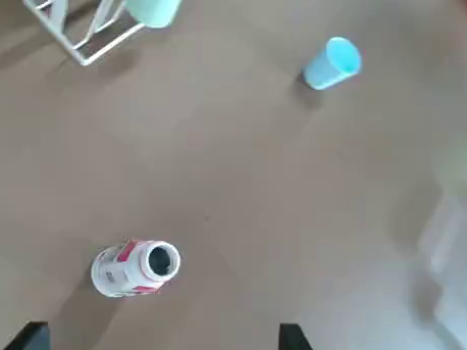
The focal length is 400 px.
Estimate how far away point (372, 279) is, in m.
0.74
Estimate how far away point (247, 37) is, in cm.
75.0
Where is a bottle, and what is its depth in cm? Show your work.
Position in the image: (135, 266)
Endpoints: (132, 241), (139, 294)
Size in the image = sqrt((139 - 132)^2 + (294 - 241)^2) = 53 px
True size: about 5.6 cm
Distance from the camera = focal length * true size / size in the image = 400 * 5.6 / 53 = 42.3 cm
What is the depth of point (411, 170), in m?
0.86
